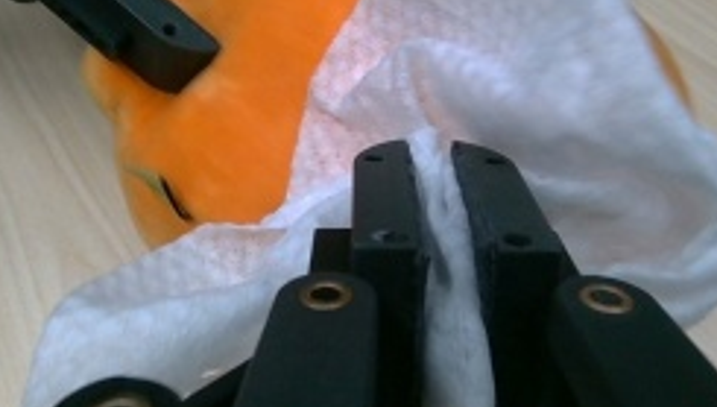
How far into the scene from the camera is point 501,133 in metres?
0.11

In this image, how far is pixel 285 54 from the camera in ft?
0.39

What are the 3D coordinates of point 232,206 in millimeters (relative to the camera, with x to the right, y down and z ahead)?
(-23, 0, 118)

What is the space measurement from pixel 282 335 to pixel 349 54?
67mm

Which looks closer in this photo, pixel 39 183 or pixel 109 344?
pixel 109 344

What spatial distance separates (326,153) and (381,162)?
22 mm

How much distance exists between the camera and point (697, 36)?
23.2 centimetres

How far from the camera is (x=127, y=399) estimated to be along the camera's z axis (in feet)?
0.20

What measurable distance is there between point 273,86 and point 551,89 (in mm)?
50

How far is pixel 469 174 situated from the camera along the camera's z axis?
0.305ft

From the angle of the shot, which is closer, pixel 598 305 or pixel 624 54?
pixel 598 305

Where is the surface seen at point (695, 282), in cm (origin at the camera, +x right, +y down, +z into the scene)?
(5.5, 1.3, 10.3)

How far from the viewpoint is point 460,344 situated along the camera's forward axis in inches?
3.09

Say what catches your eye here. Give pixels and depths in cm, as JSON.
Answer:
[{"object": "white tissue", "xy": [537, 89], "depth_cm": 10.3}]

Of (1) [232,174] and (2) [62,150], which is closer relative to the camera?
(1) [232,174]

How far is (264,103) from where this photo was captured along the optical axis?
0.385 feet

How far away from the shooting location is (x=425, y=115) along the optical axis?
0.11m

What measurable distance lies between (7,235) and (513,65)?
6.98 inches
